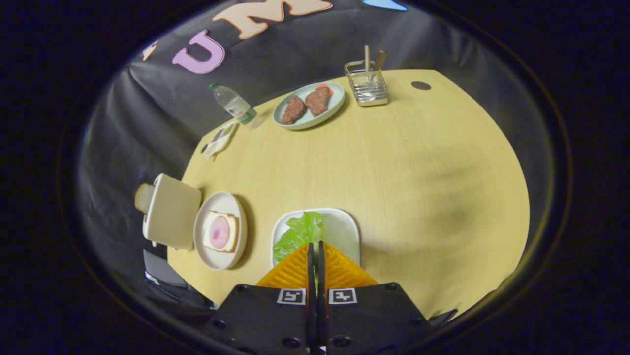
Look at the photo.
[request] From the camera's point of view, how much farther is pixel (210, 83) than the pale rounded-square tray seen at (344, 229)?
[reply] ~256 millimeters.
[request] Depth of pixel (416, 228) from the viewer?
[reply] ~183 millimeters.
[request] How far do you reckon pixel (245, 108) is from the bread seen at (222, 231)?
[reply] ~396 millimeters.
